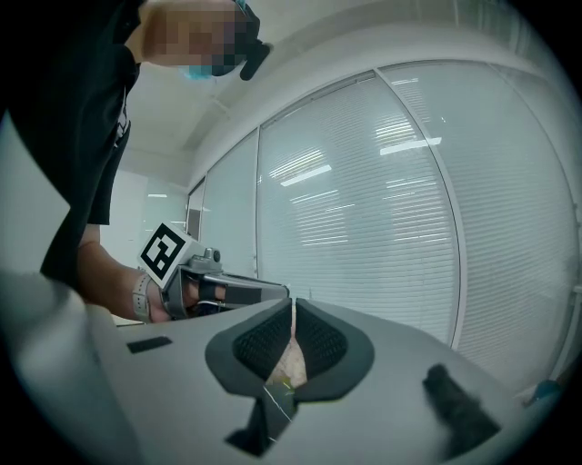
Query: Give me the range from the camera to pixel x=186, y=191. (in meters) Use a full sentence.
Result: From the lens, pixel x=186, y=191 is about 2.197 meters away.
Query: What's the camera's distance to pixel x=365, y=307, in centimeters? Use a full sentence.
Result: The range from the camera to pixel x=365, y=307 is 53.5 centimeters.
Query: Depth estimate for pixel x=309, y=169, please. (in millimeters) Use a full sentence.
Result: Pixel x=309, y=169 sits 772 millimeters from the camera.
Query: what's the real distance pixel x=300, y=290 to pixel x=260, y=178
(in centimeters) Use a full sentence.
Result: The segment joining pixel x=300, y=290 and pixel x=260, y=178 has a length of 84.3 centimeters.
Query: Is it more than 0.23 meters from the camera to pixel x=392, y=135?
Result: Yes
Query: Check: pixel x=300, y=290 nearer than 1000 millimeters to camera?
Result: Yes
